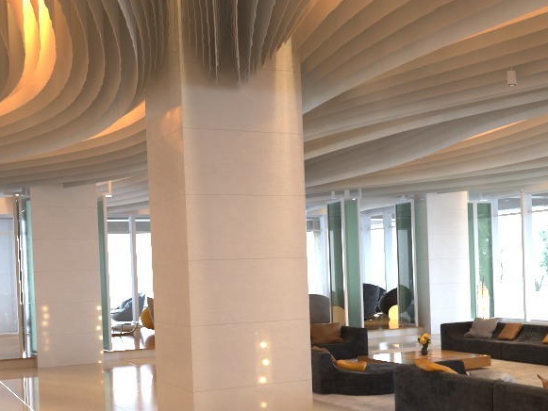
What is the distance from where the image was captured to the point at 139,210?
25.0m

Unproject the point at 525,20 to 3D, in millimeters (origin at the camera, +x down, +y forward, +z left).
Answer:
(-1695, 7624, -2298)

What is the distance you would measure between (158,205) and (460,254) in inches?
528

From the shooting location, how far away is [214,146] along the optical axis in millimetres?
8235

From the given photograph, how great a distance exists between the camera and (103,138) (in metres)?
13.9

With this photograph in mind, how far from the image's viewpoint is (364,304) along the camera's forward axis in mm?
23464

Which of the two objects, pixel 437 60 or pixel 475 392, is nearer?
pixel 475 392

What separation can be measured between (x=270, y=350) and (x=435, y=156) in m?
8.70

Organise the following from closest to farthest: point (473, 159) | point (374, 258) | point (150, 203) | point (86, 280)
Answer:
point (150, 203)
point (473, 159)
point (86, 280)
point (374, 258)

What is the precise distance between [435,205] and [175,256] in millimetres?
13262

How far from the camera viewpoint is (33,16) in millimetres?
9524

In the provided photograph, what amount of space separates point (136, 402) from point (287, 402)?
3.95 meters

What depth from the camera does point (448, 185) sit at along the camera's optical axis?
1900cm

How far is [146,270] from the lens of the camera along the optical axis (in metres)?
25.5

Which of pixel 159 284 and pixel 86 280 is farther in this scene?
pixel 86 280

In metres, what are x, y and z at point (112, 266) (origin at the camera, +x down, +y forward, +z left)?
(1.81, 25.13, 4.68)

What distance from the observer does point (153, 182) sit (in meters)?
9.07

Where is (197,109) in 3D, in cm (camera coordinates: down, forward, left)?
(-90, 820, 71)

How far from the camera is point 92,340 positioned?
17100 mm

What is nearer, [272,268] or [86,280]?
[272,268]

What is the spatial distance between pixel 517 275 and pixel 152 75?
14.9 m

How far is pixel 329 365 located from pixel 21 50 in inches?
214

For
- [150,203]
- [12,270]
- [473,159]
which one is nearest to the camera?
[150,203]
